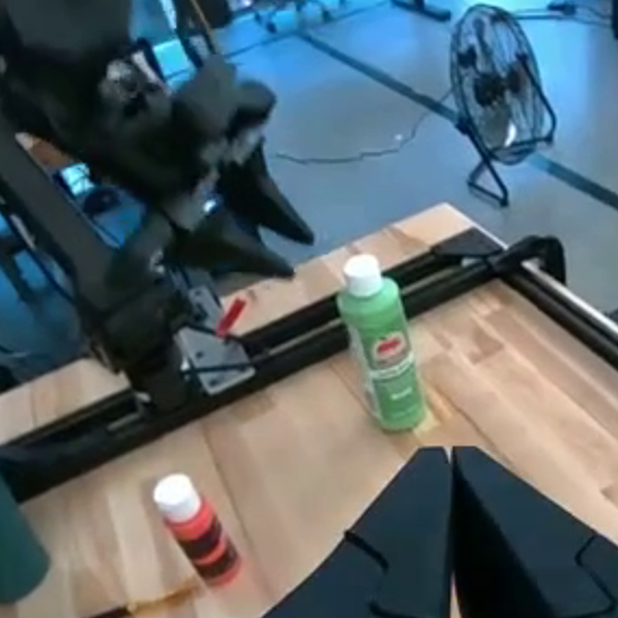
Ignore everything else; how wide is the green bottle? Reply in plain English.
I'd estimate 0.049m.
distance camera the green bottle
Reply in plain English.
0.546m or so.
